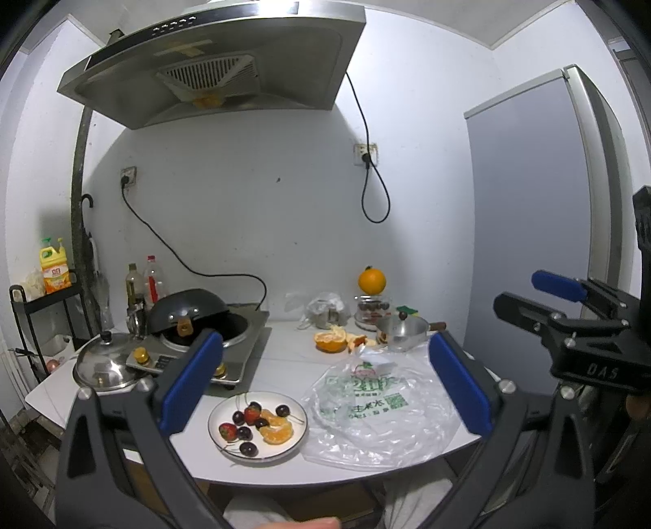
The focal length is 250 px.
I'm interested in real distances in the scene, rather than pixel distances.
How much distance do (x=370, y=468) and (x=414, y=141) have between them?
109.7 centimetres

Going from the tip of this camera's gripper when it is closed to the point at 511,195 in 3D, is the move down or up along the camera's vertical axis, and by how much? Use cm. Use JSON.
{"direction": "up", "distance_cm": 23.9}

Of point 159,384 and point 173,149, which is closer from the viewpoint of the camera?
point 159,384

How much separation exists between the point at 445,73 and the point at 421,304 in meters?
1.173

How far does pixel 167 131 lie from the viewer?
2.586 ft

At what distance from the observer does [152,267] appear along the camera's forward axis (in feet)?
2.605

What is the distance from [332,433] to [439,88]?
1376 mm

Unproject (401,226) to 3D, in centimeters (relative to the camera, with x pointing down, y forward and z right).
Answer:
(-14.7, 96.6, 31.4)

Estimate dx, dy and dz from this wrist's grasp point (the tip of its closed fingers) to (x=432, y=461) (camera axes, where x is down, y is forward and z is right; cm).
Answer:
(30.5, 16.4, 18.7)

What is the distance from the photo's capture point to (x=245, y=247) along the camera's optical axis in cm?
90.3

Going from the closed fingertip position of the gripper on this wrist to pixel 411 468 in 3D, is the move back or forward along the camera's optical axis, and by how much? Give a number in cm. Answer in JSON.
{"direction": "forward", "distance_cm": 15.8}

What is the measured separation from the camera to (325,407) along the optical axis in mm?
460

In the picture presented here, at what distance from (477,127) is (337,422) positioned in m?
0.980

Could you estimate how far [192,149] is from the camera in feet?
2.685

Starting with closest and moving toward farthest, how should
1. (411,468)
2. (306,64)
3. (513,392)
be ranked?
(513,392), (411,468), (306,64)

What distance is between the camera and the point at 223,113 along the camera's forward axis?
81.2cm

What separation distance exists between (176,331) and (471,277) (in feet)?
3.984

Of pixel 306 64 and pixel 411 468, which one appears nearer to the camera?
pixel 411 468

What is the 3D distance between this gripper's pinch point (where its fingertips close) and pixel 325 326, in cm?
76.7

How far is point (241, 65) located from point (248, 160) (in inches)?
14.76

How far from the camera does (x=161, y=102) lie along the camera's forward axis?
26.03 inches

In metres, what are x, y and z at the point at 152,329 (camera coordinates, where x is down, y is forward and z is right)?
(0.198, 0.596, -0.509)

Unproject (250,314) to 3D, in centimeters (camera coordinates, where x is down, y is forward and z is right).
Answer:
(17.1, 78.6, -24.0)

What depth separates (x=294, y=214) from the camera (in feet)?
2.982

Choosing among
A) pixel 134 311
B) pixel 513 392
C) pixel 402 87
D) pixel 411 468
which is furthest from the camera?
pixel 402 87

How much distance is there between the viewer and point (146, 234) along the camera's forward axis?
835 millimetres
